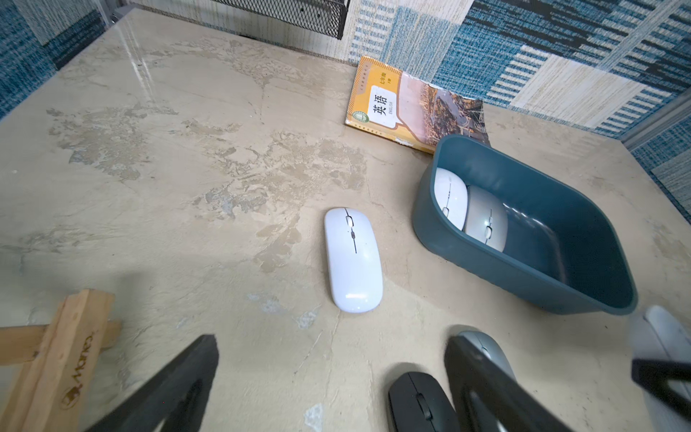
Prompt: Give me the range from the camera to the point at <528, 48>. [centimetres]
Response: Its depth is about 48.2 cm.

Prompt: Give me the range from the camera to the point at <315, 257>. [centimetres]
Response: Its depth is about 26.1 cm.

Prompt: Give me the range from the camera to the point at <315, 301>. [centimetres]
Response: Its depth is about 23.8 cm.

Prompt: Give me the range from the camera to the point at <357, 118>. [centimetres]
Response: Its depth is about 37.9 cm.

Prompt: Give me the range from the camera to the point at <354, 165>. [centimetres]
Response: Its depth is about 34.5 cm.

